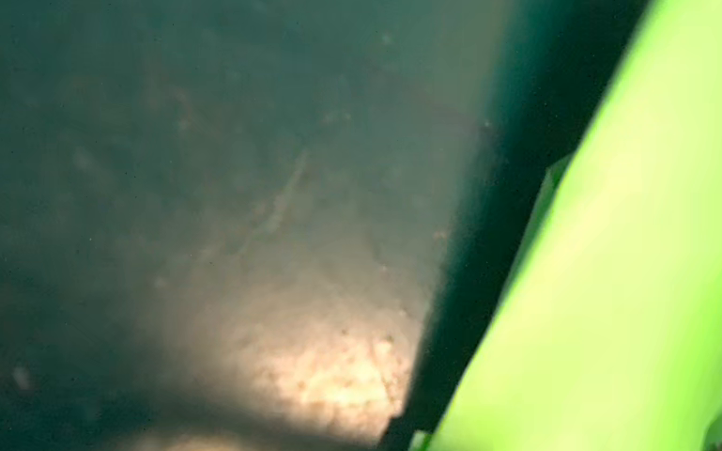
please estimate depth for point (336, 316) I'd estimate 8.7 cm.
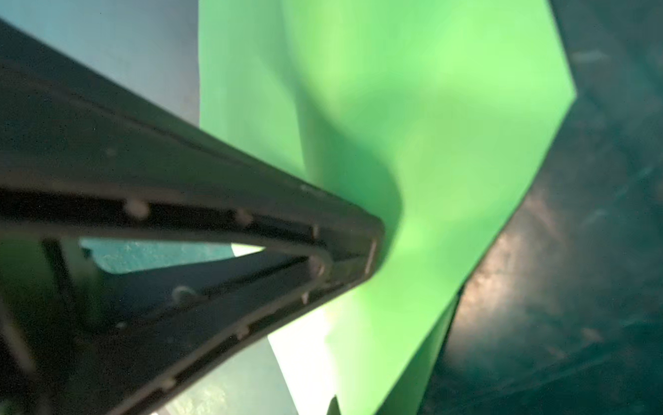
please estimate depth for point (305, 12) I'd estimate 7.9 cm.
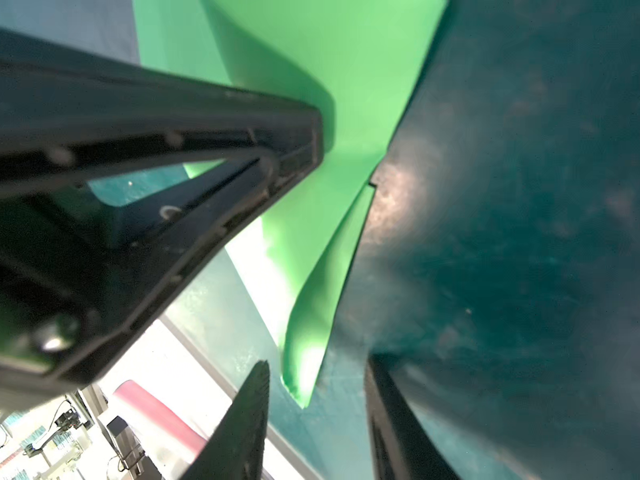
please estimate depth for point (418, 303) I'd estimate 7.7 cm.
